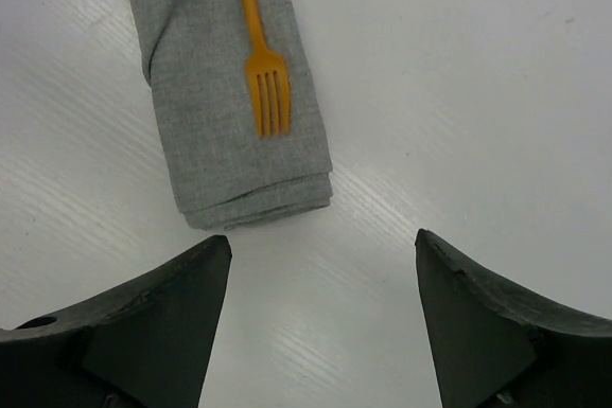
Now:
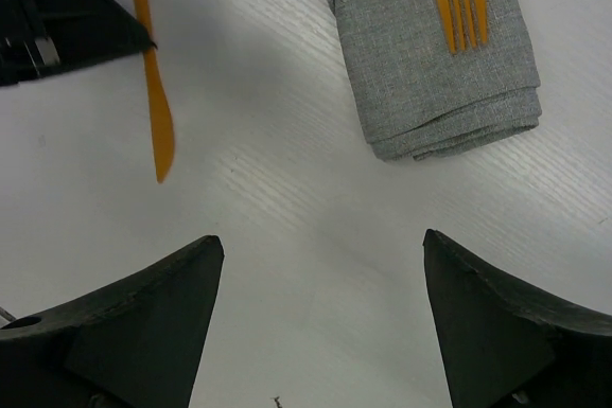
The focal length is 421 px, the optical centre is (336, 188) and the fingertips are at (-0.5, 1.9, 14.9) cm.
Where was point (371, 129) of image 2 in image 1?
[183, 200]
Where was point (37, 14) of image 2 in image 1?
out of view
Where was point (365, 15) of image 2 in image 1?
[180, 93]
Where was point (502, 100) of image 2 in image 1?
[299, 183]
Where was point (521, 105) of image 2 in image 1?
[315, 188]
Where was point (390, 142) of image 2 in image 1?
[201, 214]
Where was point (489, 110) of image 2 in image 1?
[288, 191]
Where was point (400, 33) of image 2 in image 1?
[214, 112]
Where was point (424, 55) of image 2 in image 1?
[236, 135]
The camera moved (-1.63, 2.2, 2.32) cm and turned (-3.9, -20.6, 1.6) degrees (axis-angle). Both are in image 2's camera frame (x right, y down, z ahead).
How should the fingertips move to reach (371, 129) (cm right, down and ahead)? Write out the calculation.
In image 1: (183, 200)
Lens distortion: small
Corrected for the turn = (183, 200) rotated by (3.9, 20.6, -1.6) degrees = (341, 173)
Disparity in y = 173 - 129 = 44 px
Pixels from centre = 173 - 188 = -15 px
Depth = (focal length · move down - pixels from centre · move ahead) / disparity = (421 · 2.2 - (-15) · 2.32) / 44 = (926.2 - (-34.8)) / 44 = 961 / 44 = 21.8 cm
Right of the camera = (x - centre x) · depth / focal length = (371 - 336) · 21.8 / 421 = 1.8 cm
Down from the camera = (y - centre y) · depth / focal length = (129 - 188) · 21.8 / 421 = -3.1 cm
Offset = (right, down, depth) - fingertips = (1.8, -3.1, 21.8) - (-0.5, 1.9, 14.9) = (2.3, -5.0, 6.9) cm
Between the fingers? no
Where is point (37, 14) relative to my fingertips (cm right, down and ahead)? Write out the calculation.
In image 1: out of view, so can't triangulate
Depth by eye ≈ 16.4 cm
Right of the camera ≈ -11.8 cm
Down from the camera ≈ -6.9 cm
Offset = (right, down, depth) - fingertips = (-11.8, -6.9, 16.4) - (-0.5, 1.9, 14.9) = (-11.3, -8.8, 1.5) cm
Between the fingers? no
